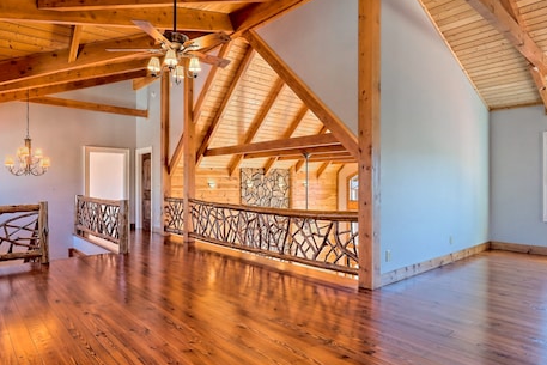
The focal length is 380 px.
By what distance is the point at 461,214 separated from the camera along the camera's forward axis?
6275mm

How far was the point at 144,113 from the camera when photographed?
1009 cm

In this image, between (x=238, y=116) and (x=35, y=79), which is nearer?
(x=35, y=79)

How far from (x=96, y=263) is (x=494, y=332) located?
4.74m

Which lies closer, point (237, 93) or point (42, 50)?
point (42, 50)

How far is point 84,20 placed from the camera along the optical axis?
4.22 meters

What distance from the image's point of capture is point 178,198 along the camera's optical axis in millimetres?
8412

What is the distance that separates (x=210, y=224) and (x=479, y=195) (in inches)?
187

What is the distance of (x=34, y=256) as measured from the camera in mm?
5107

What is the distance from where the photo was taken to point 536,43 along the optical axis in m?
5.69

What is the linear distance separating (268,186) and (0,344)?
856 centimetres

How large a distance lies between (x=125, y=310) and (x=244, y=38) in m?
4.68

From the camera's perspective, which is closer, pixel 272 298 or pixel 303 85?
pixel 272 298

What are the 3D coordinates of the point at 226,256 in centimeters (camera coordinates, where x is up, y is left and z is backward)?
(-116, 74, -591)

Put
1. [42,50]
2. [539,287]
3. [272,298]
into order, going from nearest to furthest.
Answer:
[272,298]
[539,287]
[42,50]

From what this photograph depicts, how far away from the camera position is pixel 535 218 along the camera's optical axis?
22.5 ft

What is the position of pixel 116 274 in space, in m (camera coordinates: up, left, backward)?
(-1.17, 1.99, -4.71)

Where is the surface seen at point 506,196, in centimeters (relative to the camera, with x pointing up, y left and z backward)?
(-27, -417, -720)

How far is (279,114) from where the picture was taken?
8.70 meters

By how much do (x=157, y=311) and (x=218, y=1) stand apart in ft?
12.4

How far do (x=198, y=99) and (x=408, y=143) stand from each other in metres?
4.18

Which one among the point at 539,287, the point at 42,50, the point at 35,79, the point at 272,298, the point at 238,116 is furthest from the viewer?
the point at 238,116

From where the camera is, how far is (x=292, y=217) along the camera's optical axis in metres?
5.24
